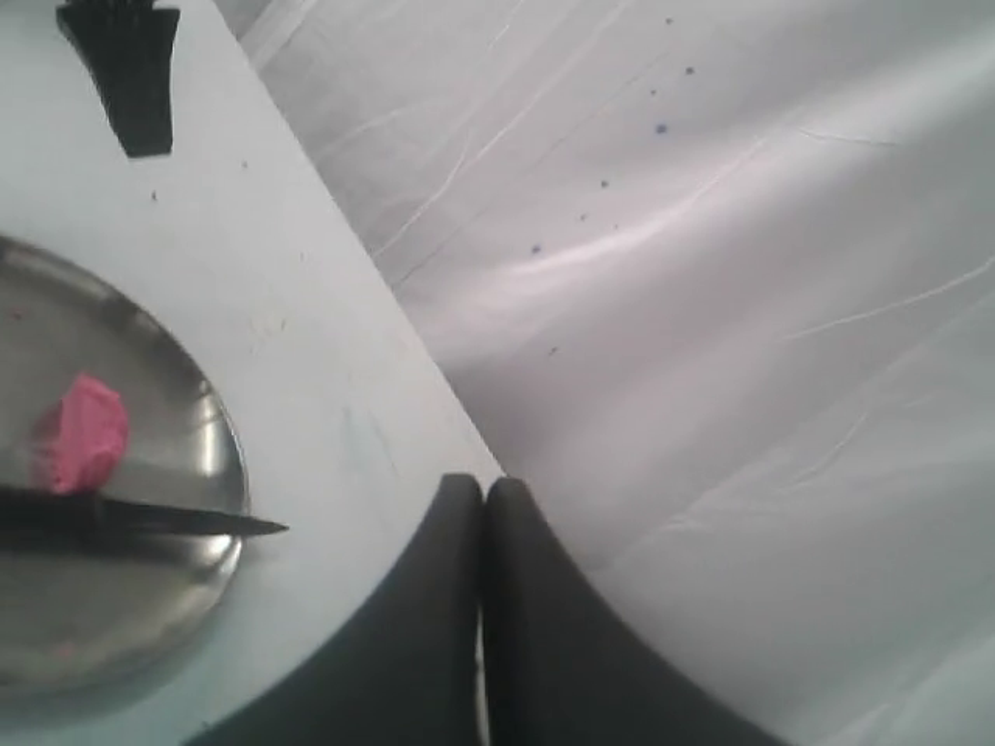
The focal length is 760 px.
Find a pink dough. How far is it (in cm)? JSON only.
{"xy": [84, 443], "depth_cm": 41.0}
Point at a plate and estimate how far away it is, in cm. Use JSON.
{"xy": [90, 610], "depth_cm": 37.1}
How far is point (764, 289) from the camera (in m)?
0.732
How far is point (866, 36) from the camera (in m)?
0.697
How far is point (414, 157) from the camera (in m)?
0.911
